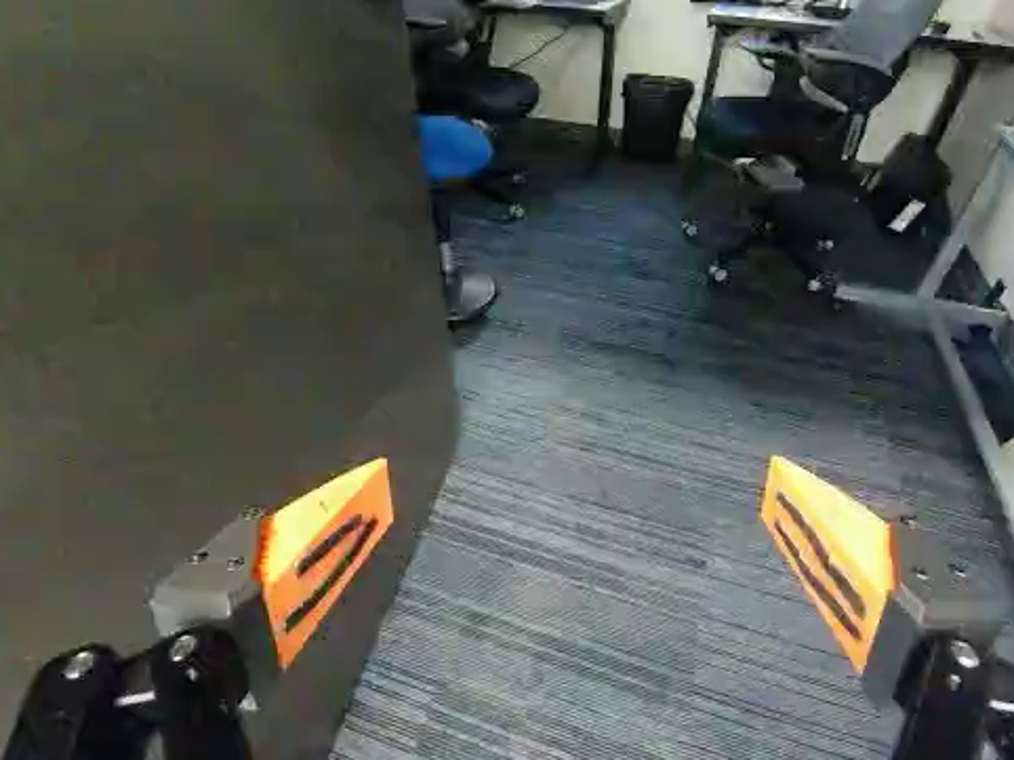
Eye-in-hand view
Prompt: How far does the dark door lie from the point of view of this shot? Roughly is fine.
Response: about 0.4 metres

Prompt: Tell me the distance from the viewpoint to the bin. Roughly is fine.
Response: about 2.7 metres

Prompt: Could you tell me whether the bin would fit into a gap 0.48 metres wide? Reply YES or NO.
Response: YES

